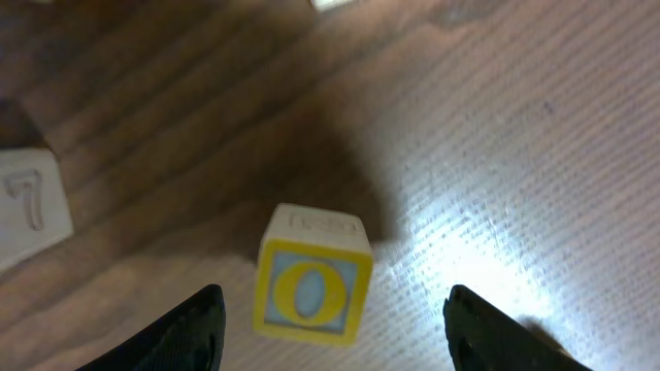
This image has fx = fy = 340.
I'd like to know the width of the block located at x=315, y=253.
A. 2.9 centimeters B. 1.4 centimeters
A
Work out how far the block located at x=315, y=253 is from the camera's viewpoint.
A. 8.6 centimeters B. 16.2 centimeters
A
